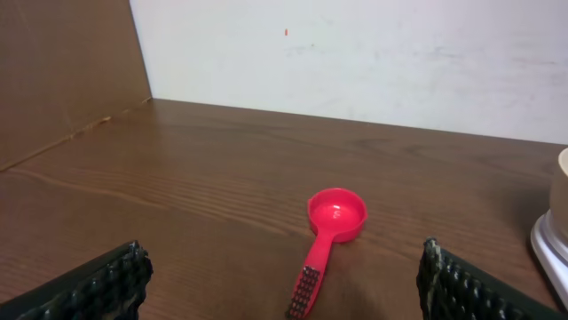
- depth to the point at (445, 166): 0.451 metres
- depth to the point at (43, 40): 0.469 metres
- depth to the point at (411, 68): 0.525 metres
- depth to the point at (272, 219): 0.349 metres
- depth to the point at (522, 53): 0.470 metres
